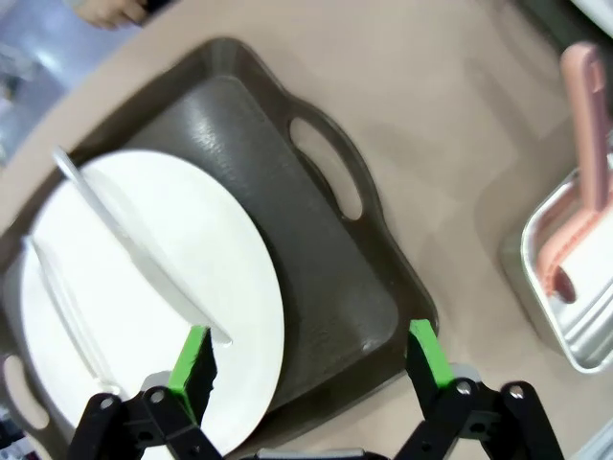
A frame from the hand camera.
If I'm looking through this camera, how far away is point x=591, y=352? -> 0.216 m
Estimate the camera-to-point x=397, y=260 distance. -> 0.216 m
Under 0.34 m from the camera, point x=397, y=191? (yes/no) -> yes
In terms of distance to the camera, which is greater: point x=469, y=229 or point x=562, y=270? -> point x=469, y=229
